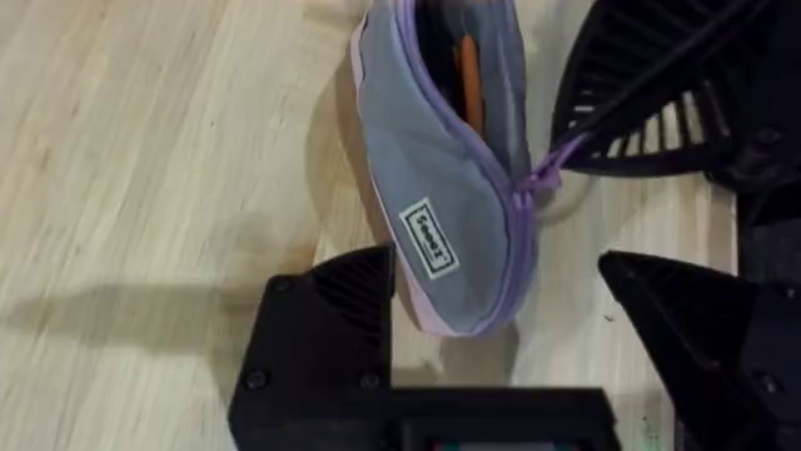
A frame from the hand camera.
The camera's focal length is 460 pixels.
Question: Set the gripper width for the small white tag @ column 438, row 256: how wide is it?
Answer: 1.7 cm

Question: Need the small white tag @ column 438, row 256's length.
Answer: 4.2 cm

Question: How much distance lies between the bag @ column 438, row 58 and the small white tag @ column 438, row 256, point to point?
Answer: 11.1 cm

